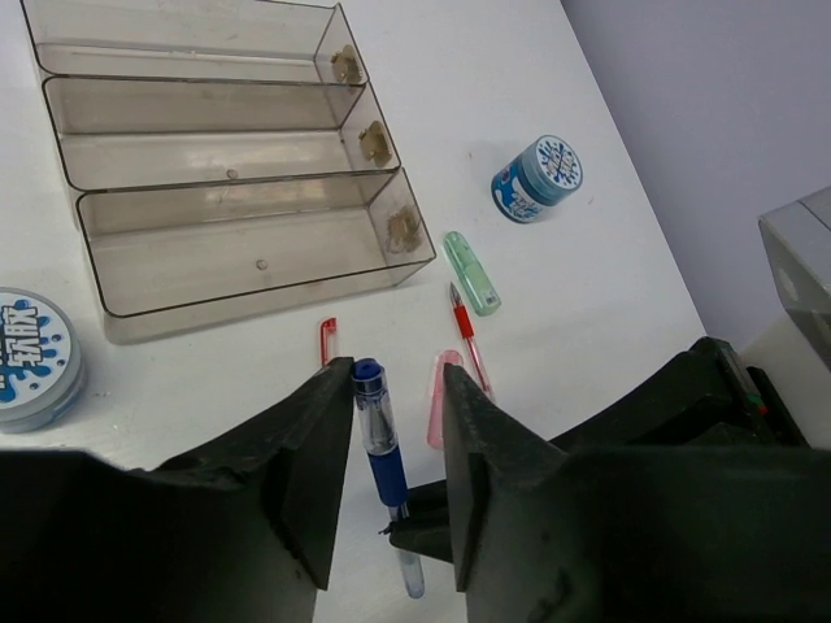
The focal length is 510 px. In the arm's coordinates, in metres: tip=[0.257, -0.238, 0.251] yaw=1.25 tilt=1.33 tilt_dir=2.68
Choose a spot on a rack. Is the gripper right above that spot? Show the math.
Rack: at (247, 305)
Going straight down, the gripper lands at: (227, 461)
Offset right in the picture: about -0.009 m (measured parallel to the ground, though from here the point appears right of the landing spot)
Offset up in the picture: about 0.099 m
Picture right, in the arm's axes = (cos(yaw), sin(yaw)) = (cos(1.25), sin(1.25)) = (0.315, 0.949)
Picture up, in the arm's axes = (-sin(yaw), cos(yaw)) = (-0.949, 0.315)
Move = offset right * picture right + offset up * picture up = -0.009 * (0.315, 0.949) + 0.099 * (-0.949, 0.315) = (-0.097, 0.023) m
Target = tip + move = (0.257, -0.238) + (-0.097, 0.023) = (0.160, -0.215) m
Length of the move = sqrt((-0.097)^2 + 0.023^2) = 0.100 m
Lined up (within 0.02 m)? 0.100 >= 0.02, so no
